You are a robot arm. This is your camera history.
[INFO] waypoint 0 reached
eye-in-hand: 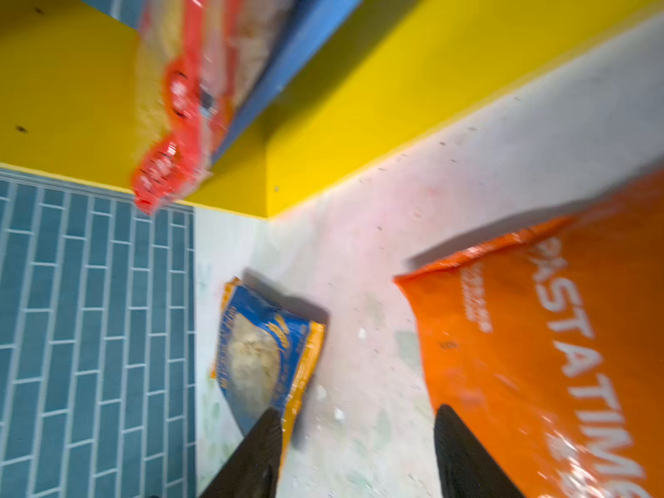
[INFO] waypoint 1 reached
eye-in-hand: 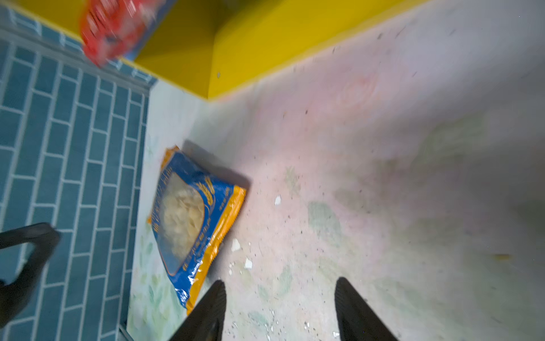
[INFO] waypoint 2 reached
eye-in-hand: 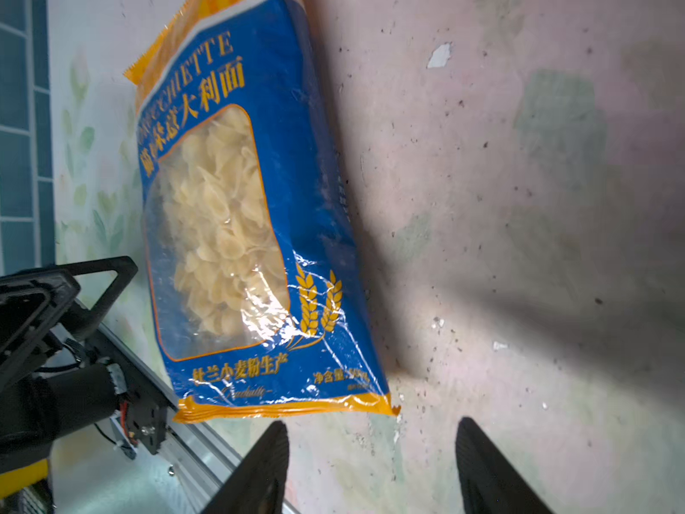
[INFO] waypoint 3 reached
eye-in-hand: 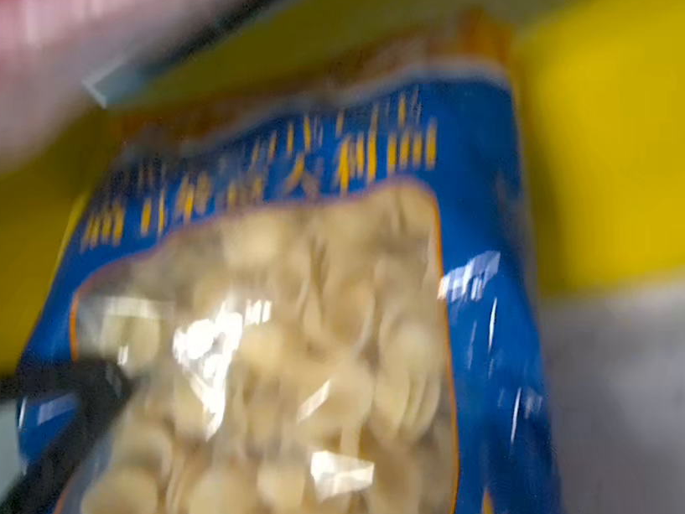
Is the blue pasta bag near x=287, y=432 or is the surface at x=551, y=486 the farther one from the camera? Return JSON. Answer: {"result": "blue pasta bag near x=287, y=432"}
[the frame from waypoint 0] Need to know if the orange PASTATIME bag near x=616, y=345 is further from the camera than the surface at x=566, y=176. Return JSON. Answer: {"result": false}
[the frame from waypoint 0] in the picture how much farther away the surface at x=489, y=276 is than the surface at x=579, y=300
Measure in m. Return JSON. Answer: {"result_m": 0.040}
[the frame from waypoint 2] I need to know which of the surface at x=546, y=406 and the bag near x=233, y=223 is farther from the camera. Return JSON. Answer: {"result": "bag near x=233, y=223"}
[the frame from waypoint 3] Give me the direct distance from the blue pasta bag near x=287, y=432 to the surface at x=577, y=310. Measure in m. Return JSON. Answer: {"result_m": 0.100}
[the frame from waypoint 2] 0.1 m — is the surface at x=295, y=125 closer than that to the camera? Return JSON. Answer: {"result": false}
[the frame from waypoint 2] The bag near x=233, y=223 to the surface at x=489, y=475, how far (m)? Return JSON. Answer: {"result_m": 0.159}
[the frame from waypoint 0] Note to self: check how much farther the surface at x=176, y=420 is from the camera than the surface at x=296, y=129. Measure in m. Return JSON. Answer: {"result_m": 0.277}
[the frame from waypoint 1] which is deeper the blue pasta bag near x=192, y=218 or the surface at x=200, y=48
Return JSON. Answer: {"result": "surface at x=200, y=48"}
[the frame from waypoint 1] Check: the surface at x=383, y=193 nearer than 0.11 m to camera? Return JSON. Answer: {"result": false}
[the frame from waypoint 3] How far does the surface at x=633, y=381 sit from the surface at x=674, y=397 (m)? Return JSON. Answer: {"result_m": 0.012}
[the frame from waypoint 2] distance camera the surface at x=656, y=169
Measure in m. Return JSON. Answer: {"result_m": 0.101}
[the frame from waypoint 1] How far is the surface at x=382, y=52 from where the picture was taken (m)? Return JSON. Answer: {"result_m": 0.181}
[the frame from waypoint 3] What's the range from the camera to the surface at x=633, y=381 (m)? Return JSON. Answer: {"result_m": 0.159}
